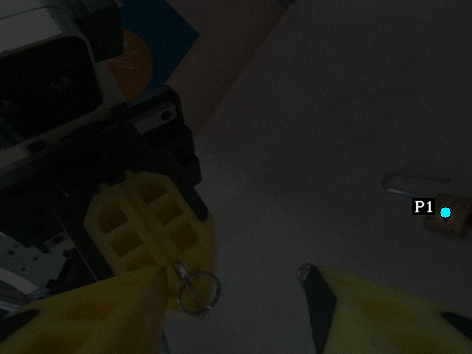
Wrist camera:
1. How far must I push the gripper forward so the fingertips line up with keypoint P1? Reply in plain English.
The approach depth from the fingertips to keypoint P1 is about 11.1 cm.
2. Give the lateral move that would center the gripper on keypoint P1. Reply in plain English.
The side offset from the fingertips to keypoint P1 works out to 15.3 cm right.
